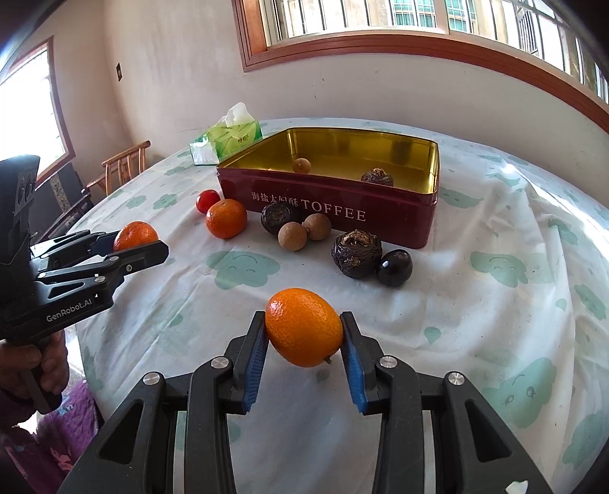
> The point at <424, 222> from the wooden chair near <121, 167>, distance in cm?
148.6
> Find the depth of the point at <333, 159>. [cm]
33.9
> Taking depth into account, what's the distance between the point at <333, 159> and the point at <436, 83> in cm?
47.7
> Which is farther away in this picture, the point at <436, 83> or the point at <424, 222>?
point at <436, 83>
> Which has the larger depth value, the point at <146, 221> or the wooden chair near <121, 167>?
wooden chair near <121, 167>
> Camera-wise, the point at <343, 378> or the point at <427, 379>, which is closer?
point at <427, 379>
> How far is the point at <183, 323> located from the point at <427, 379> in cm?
16.1
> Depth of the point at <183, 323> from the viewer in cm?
15.5
